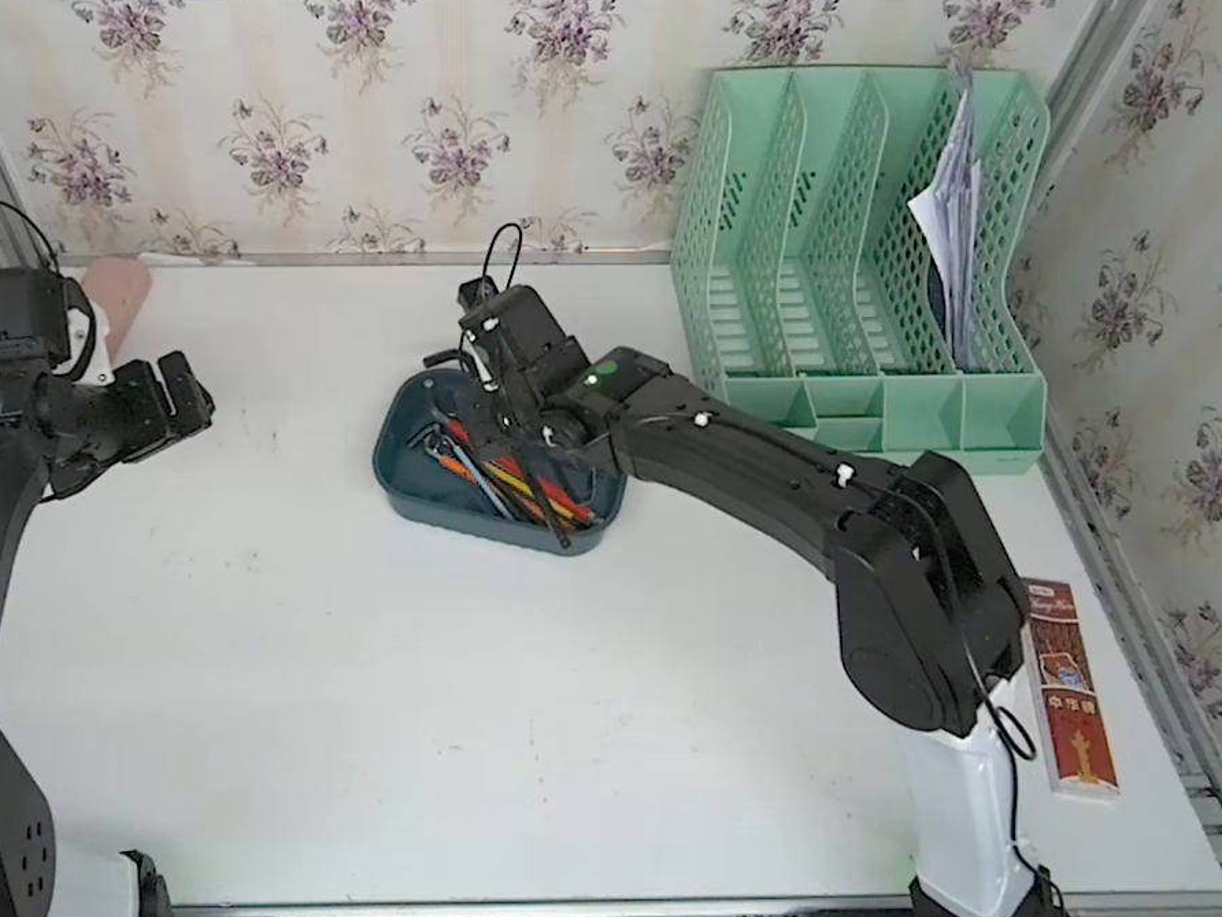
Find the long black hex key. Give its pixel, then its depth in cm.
(474, 468), 101.6 cm
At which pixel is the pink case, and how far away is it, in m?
(117, 281), 1.177 m
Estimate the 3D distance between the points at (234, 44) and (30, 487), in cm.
63.7
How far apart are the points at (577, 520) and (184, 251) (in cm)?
61.6
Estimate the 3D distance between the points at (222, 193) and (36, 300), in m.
0.567
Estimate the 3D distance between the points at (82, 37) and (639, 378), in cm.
71.6
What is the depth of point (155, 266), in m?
1.243
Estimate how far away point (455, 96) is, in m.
1.113
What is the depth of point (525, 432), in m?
0.718
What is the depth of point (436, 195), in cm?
121.0
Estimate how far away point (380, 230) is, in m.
1.246
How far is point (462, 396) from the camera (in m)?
0.845
